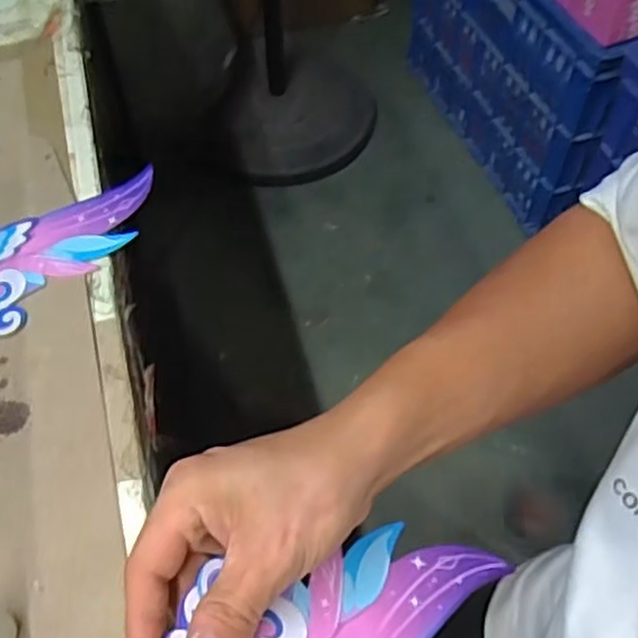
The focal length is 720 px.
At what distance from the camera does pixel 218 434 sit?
43.63 inches

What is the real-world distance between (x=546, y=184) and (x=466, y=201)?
0.616 feet

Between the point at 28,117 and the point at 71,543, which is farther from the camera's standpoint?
the point at 28,117

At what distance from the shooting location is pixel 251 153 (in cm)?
143.1

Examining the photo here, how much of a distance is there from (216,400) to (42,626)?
31.89 inches

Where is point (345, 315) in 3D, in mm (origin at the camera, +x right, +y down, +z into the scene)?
(47, -7, 1298)

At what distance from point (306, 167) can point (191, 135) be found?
0.241m

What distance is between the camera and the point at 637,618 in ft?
0.984

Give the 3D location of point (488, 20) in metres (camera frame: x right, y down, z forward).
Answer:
(0.309, -0.544, 1.317)

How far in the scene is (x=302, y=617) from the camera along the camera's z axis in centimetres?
30.1

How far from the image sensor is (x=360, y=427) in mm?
304

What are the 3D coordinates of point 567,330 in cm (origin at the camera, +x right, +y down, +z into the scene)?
(11.9, 0.6, 35.0)

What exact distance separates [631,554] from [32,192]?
425 millimetres

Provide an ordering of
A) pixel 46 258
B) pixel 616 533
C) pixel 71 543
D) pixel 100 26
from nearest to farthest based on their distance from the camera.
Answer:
1. pixel 616 533
2. pixel 71 543
3. pixel 46 258
4. pixel 100 26

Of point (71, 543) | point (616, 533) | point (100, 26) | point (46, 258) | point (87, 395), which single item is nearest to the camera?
point (616, 533)

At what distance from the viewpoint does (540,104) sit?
124.5 cm

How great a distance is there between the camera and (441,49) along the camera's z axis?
153.3cm

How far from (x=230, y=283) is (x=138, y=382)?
0.881 metres

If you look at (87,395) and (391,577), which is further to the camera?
(87,395)

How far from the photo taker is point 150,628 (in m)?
0.272

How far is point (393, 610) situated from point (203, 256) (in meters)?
1.039

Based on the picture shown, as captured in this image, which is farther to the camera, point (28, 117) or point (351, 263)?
point (351, 263)

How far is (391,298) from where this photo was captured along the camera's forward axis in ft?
4.315
